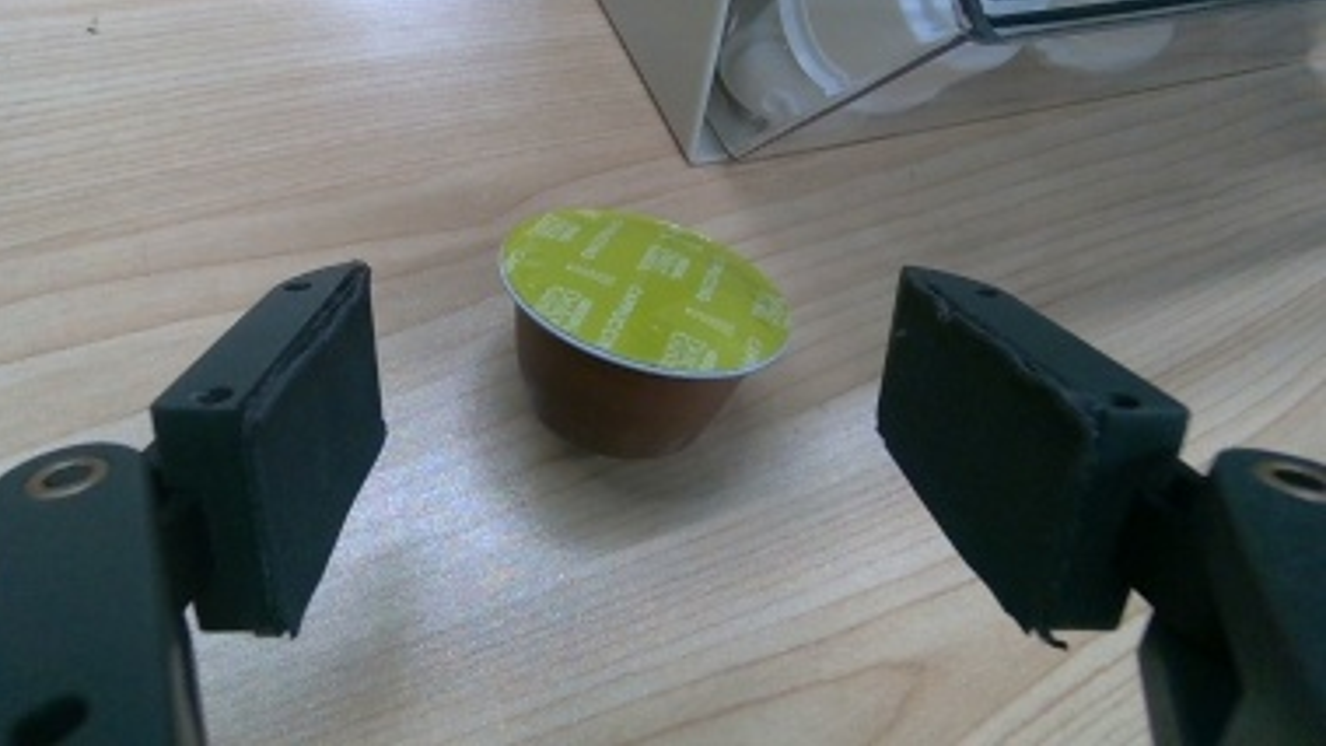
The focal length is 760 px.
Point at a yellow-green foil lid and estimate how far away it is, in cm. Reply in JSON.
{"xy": [638, 288], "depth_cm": 12.2}
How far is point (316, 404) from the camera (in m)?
0.09
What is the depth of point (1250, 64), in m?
0.27
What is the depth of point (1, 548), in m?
0.06
